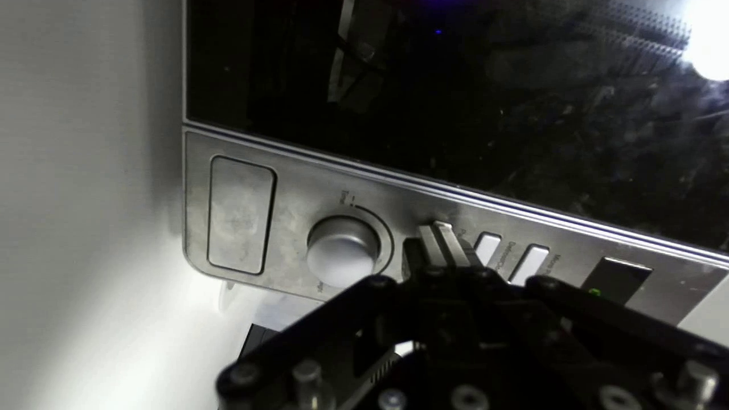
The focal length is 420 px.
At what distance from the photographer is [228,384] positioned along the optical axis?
0.083m

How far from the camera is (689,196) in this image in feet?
0.533

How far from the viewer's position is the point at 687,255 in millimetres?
177

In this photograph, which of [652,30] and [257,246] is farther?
[257,246]

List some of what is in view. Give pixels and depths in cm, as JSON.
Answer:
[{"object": "control strip", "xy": [299, 193], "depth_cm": 17.5}, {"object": "round knob", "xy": [343, 250], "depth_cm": 17.7}, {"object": "display", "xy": [618, 279], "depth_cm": 18.7}]

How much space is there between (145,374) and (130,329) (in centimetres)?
5.0

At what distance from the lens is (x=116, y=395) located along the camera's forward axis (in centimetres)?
20.6

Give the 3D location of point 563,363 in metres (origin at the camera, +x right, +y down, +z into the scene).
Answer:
(0.038, 0.031, 0.082)

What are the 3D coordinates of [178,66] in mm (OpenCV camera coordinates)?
(-83, -62, 184)

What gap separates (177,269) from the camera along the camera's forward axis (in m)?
0.243

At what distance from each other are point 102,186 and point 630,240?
0.208m

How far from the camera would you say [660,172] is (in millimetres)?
158

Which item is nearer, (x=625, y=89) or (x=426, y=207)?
(x=625, y=89)

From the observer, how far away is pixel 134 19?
0.145 metres

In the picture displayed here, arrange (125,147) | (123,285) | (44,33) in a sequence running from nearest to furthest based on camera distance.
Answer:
1. (44,33)
2. (125,147)
3. (123,285)

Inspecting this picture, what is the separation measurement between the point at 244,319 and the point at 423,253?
1.386ft

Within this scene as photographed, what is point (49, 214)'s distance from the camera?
5.00 inches

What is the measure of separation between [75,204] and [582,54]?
0.175m
